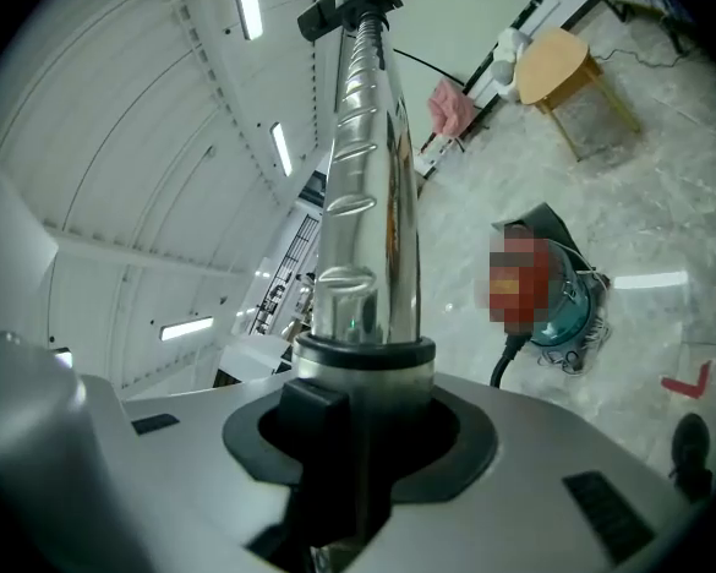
The point at (459, 158) is at a depth of 2.29 m.
From the viewpoint of this photo, the point at (301, 172) is 3.95 m away.
The vector from the point at (218, 125) to the point at (459, 158) has a length of 3.30 m.
The point at (218, 125) appears at a camera distance of 1.36 m.
The Euclidean distance from the point at (273, 228) to the point at (258, 354) measures 2.95 m.
The point at (321, 119) sits 3.17 m from the camera.
The photo places the point at (427, 183) at a depth of 3.56 m.
